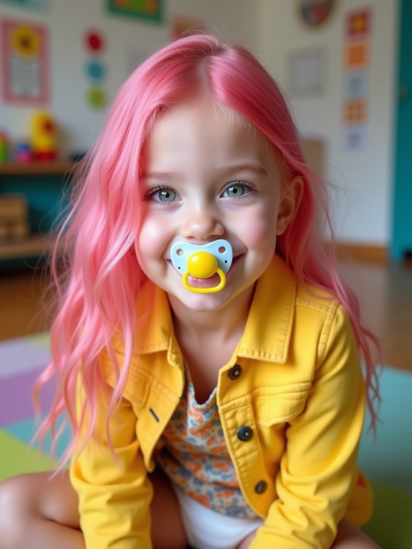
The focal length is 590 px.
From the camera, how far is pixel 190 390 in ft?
2.17

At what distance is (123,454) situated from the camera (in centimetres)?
68

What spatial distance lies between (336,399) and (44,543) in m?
0.36

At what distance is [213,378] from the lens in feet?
2.25

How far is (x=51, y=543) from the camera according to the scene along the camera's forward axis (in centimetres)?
66

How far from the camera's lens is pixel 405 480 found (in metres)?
0.93

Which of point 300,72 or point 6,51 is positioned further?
point 300,72

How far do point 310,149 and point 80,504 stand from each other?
57 centimetres

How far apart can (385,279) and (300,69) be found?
158 centimetres

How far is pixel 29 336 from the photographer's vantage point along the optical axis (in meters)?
1.75

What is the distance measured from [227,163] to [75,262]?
0.24 m

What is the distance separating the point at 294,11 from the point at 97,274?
3.43 m

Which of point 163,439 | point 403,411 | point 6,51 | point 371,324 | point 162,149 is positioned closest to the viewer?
point 162,149

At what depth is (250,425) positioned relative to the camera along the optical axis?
642 millimetres

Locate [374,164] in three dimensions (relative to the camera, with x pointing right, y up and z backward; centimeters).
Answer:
(94, 62, -332)

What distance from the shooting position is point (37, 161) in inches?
111

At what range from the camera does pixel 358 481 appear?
764 millimetres

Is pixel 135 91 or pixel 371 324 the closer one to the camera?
pixel 135 91

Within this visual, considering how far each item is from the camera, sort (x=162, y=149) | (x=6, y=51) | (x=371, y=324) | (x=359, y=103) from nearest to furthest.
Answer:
1. (x=162, y=149)
2. (x=371, y=324)
3. (x=6, y=51)
4. (x=359, y=103)

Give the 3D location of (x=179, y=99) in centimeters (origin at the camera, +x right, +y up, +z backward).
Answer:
(-3, 17, -57)

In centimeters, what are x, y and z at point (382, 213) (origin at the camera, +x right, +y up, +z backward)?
(100, 34, -335)

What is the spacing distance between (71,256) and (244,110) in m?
0.32
